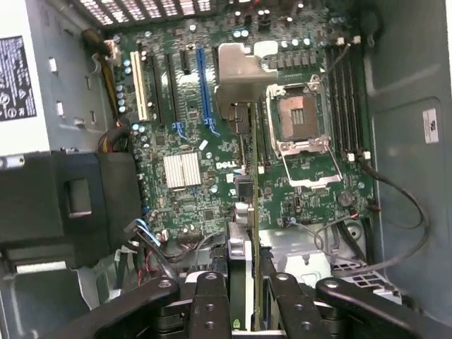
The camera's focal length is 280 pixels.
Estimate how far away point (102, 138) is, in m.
0.299
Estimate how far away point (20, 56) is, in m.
0.219
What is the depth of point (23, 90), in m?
0.221
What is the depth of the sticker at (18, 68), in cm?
22.2
